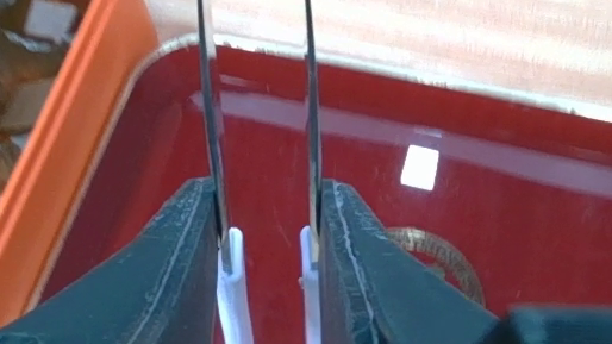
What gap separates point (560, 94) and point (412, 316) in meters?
0.243

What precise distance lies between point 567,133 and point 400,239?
7.5 cm

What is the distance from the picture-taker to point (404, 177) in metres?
0.291

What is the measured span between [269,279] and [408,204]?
58 mm

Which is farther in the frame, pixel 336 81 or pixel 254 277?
pixel 336 81

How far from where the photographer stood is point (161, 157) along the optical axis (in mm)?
301

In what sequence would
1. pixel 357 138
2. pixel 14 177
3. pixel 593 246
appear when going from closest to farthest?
1. pixel 14 177
2. pixel 593 246
3. pixel 357 138

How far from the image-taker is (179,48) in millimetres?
305

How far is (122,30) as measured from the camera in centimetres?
28.3

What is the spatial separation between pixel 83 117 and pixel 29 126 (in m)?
0.030

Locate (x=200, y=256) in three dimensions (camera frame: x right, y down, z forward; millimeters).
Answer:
(-17, 13, 123)

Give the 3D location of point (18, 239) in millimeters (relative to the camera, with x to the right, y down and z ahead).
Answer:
(-91, 21, 240)

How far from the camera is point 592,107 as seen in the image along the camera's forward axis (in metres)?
0.289

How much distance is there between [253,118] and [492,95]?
0.093m

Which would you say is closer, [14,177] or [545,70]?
[14,177]

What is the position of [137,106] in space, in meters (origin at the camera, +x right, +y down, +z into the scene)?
(-0.066, -0.026, 0.296)

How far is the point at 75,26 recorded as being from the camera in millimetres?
291

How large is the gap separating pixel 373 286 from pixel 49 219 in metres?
0.189

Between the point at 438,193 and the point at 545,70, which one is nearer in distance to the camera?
the point at 438,193

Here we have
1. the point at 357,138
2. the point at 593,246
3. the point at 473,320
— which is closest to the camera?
the point at 473,320

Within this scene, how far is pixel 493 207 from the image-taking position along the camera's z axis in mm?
284

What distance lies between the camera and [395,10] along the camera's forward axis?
328 mm

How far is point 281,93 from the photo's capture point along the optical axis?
30.9 cm
